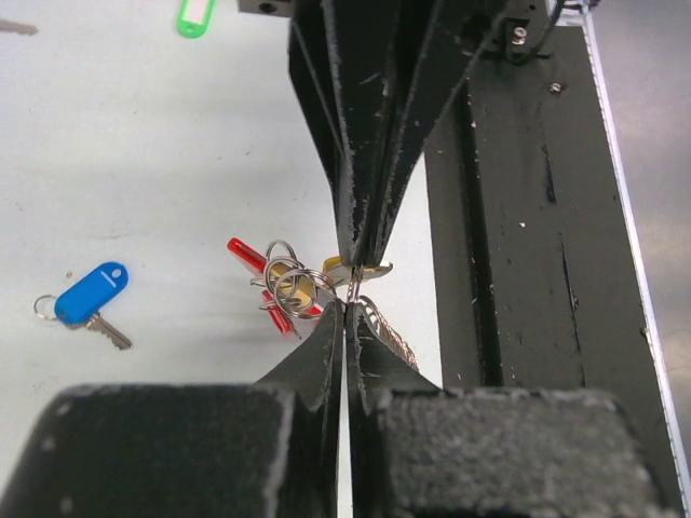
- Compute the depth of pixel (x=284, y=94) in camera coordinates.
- 32.9 centimetres
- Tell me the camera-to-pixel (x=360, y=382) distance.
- 8.2 centimetres
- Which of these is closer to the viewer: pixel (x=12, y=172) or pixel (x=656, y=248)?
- Pixel (x=12, y=172)
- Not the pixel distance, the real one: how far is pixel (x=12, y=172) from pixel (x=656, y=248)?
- 48.1 centimetres
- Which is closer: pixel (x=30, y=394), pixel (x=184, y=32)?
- Pixel (x=30, y=394)
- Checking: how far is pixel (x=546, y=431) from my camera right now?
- 3.3 centimetres
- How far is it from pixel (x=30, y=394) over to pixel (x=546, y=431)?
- 31.2 centimetres
